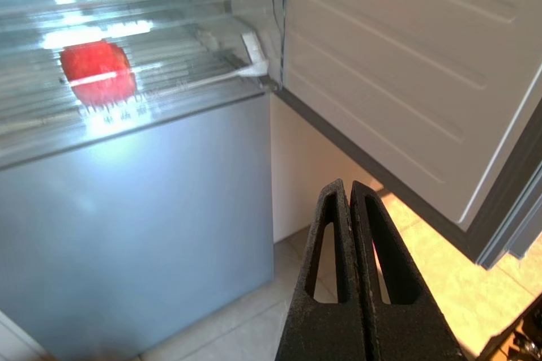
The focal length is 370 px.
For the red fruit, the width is seventy-one millimetres.
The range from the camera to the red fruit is four hundred thirty-five millimetres.
